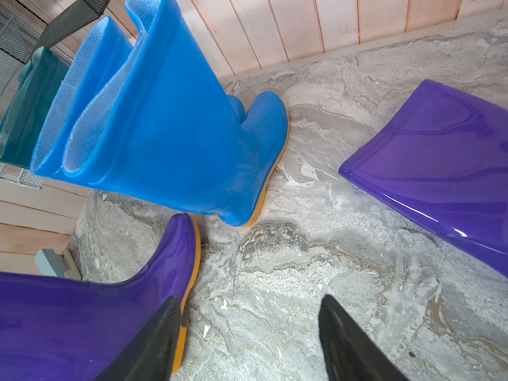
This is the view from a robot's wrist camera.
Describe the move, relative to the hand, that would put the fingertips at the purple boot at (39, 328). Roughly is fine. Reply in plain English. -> Measured from the fingertips in the gripper frame, the purple boot at (39, 328) lies 0.21 m left, 0.13 m down and 0.07 m forward.
